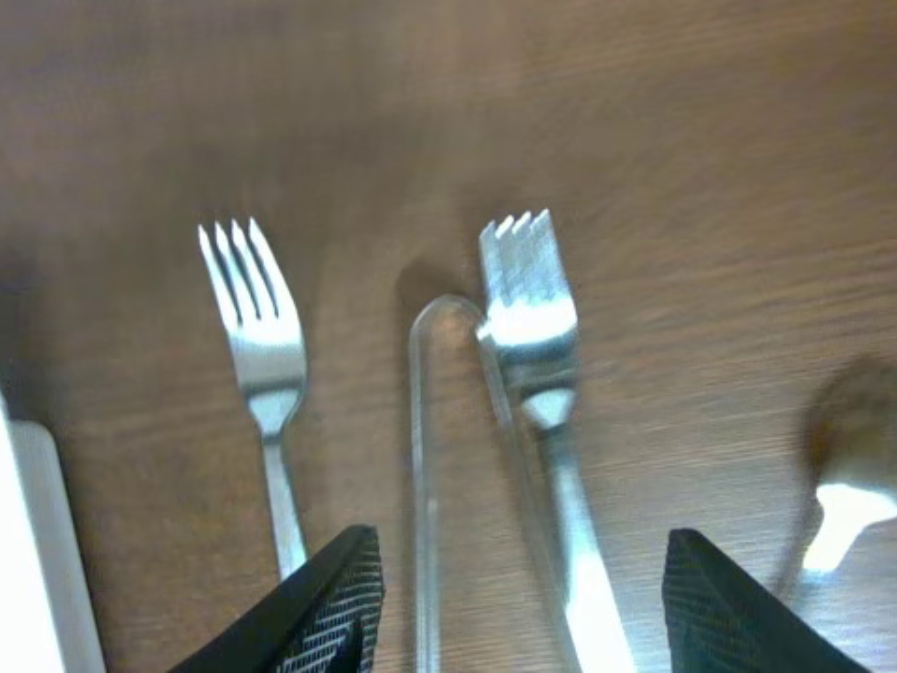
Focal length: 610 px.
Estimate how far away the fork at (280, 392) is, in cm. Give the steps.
Physical size: about 2.1 cm
Opposite edges: (245, 401), (305, 386)
Size in pixels = sqrt((305 - 245)^2 + (401 - 386)^2) = 62 px
Depth = focal length * physical size / size in pixels = 610 * 2.1 / 62 = 20.7 cm
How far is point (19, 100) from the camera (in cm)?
21.6
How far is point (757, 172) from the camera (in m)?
0.211
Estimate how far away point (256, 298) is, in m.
0.209
